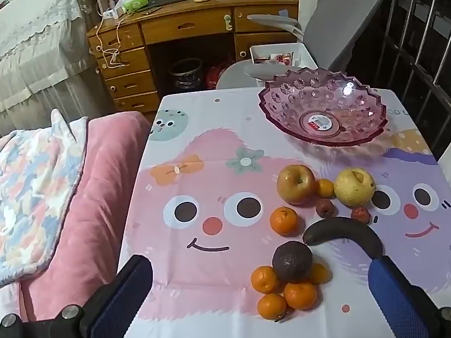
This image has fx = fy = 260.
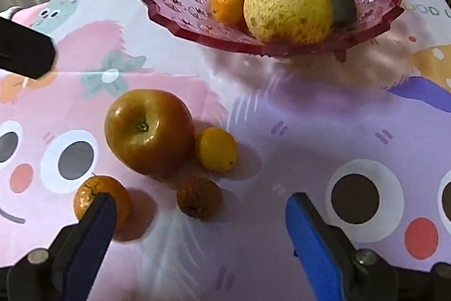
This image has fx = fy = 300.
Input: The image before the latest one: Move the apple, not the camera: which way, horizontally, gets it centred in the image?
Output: left
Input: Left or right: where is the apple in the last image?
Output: left
